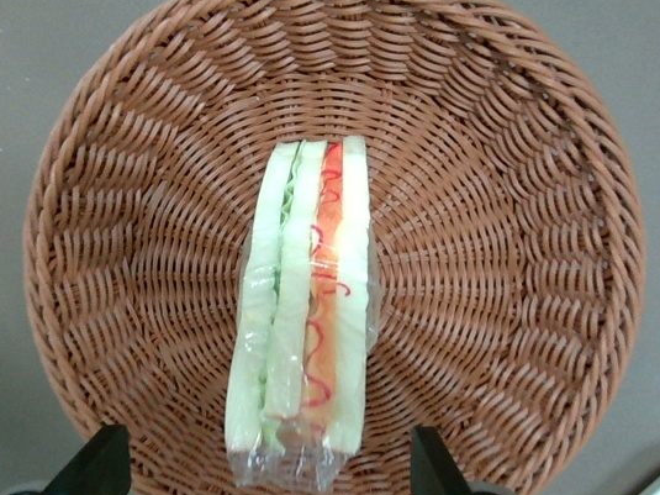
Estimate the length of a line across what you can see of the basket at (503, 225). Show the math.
Actual size ≈ 29.0 cm
Edges: (25, 270), (643, 270)
Apparent size = 643 - 25 = 618 px
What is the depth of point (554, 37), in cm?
24.9
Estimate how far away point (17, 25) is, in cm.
26.7
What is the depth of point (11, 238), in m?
0.29
